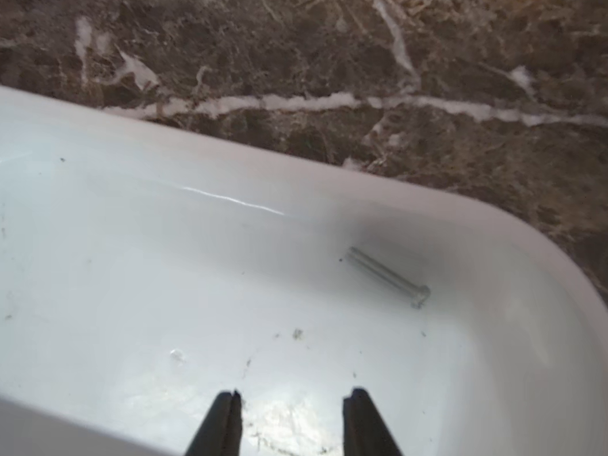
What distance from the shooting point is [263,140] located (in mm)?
155

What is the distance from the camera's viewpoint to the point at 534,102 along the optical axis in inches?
5.88

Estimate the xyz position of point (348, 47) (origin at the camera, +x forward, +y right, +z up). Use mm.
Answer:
(151, 17, 68)

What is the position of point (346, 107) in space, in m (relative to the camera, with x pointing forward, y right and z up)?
(0.153, 0.017, 0.045)

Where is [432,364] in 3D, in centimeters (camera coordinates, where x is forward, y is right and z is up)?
(15.7, 4.9, -4.8)

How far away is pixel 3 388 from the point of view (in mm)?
167

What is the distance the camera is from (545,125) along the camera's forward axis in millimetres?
150

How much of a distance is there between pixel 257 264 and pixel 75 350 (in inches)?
3.38

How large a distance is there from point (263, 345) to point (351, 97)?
99 mm

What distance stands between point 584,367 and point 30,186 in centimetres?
19.9

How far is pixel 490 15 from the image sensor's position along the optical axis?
0.484 feet

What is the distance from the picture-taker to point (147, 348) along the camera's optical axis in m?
0.16

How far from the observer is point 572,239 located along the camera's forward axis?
15.3cm

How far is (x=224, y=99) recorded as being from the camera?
0.15 meters

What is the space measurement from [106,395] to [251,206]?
0.316 feet

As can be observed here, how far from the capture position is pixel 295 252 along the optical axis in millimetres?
157

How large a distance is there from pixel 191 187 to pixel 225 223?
20 millimetres
